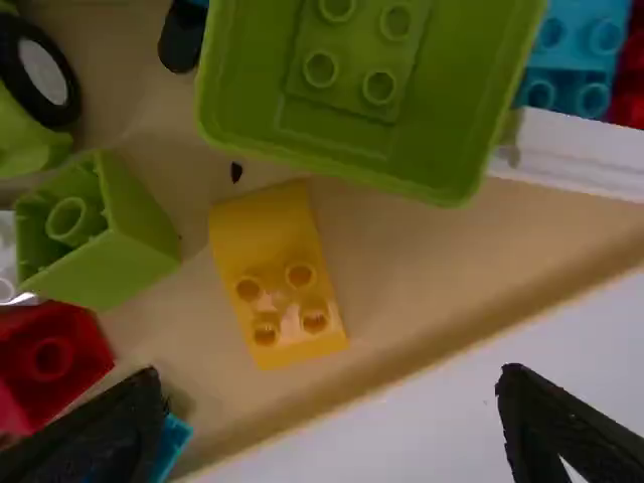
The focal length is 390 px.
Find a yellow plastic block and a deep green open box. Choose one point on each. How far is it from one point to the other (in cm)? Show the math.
Yellow plastic block: at (281, 277), depth ≈ 12.2 cm
Deep green open box: at (372, 91), depth ≈ 10.5 cm
Gap in the image plane ≈ 5.8 cm
Depth gap = 12.2 - 10.5 = 1.7 cm
Total distance = sqrt(gap in the image plane^2 + depth gap^2) = sqrt(5.8^2 + 1.7^2) = 6.0 cm
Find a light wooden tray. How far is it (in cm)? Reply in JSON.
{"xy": [434, 273], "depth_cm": 14.7}
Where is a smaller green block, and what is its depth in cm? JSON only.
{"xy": [116, 226], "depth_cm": 10.1}
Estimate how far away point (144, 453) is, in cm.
8.4
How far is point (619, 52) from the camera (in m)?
0.108
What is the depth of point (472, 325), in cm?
15.3
